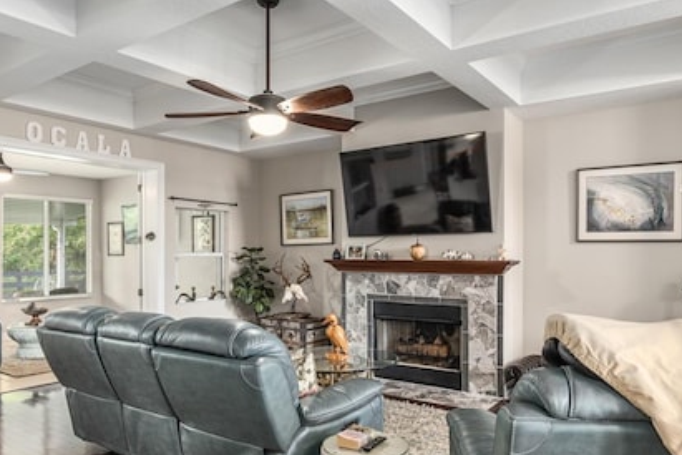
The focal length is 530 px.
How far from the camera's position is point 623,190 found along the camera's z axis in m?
4.95

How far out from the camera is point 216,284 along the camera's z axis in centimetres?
725

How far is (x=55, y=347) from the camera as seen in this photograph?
3.35 m

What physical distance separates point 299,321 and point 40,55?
13.5 ft

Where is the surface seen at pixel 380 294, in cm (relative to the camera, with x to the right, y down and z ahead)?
(45, 76, 592)

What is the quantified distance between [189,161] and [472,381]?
4.39 metres

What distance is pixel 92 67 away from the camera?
16.9 ft

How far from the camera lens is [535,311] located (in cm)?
539

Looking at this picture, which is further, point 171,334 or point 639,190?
point 639,190

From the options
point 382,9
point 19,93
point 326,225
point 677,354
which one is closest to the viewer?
point 677,354

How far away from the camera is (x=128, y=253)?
914 cm

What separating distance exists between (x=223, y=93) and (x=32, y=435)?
9.76 feet

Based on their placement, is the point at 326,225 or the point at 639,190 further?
the point at 326,225

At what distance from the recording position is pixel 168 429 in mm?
2909

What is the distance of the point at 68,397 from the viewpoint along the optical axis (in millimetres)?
3611

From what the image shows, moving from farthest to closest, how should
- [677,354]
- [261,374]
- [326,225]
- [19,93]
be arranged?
[326,225] > [19,93] > [261,374] > [677,354]

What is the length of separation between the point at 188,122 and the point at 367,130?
1997mm

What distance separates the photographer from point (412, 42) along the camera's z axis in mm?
3682

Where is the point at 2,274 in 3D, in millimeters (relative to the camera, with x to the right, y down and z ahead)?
(-5550, 787, 8661)

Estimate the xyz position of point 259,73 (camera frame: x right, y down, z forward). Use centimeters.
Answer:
(-75, -141, 496)

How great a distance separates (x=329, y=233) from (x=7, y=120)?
3.79 metres

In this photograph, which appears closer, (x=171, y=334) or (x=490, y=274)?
(x=171, y=334)

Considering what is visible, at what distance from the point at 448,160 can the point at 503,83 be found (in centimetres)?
98
